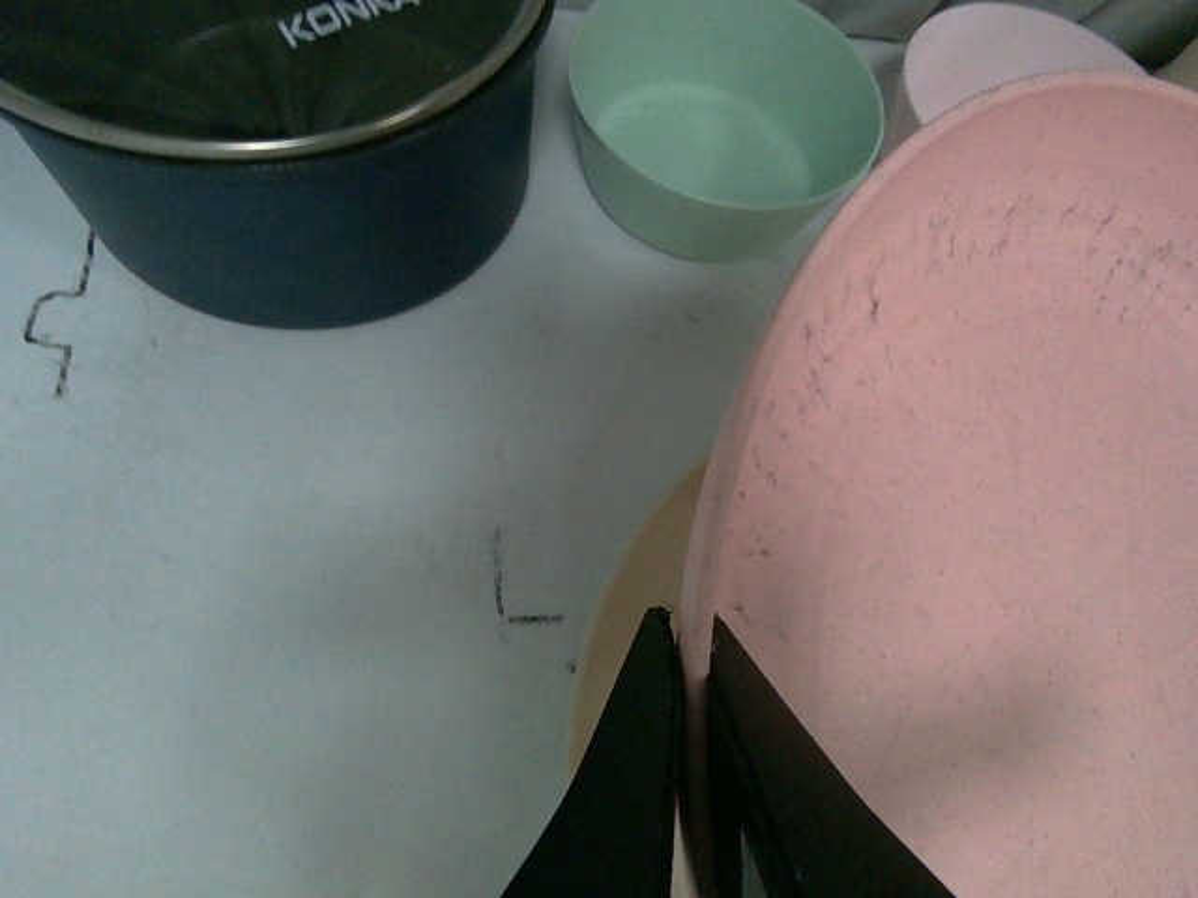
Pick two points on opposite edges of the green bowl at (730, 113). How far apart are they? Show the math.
True span ≈ 11.2 cm
Opposite edges: (577, 130), (882, 130)
Span in pixels = 882 − 577 = 305 px
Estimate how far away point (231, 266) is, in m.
0.218
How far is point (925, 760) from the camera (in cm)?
12.5
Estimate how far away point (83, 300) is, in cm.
25.3
